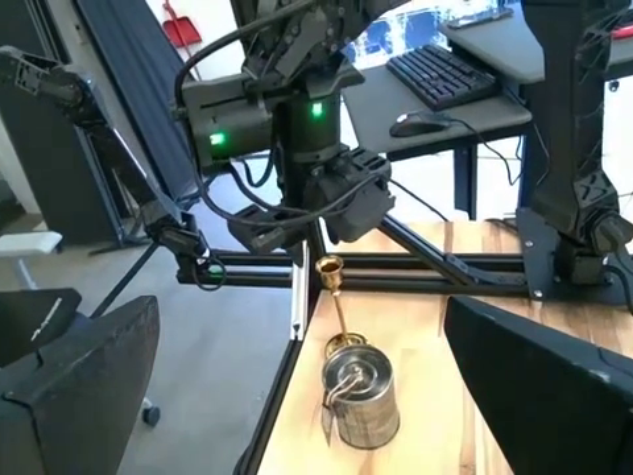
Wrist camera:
Query: How far must the end effector move forward until its tips are level with the gold holder at column 331, row 264? Give it in m. Round it. Number only.
Result: 0.38
Query: How far do I need to slide sideways to line up with the gold holder at column 331, row 264? Give it in m. Round it. Number only. Count right as positive.
Result: 0.06
